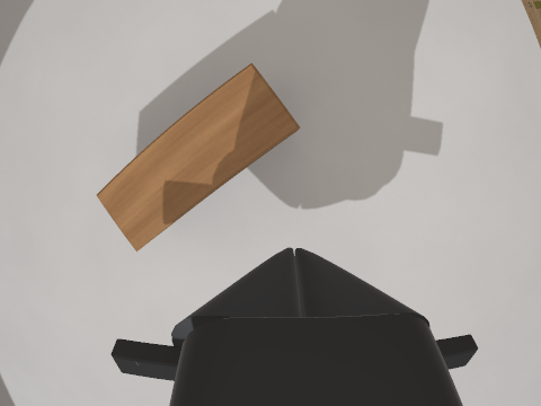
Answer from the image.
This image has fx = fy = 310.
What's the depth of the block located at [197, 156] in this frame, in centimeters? 8.9 cm.
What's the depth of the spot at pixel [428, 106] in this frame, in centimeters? 11.1 cm.
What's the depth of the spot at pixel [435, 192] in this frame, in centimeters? 11.7 cm.
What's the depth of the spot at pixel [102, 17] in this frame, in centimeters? 10.9 cm.
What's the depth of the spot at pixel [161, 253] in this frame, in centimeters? 12.9 cm.
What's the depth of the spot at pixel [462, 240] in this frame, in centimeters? 12.1 cm.
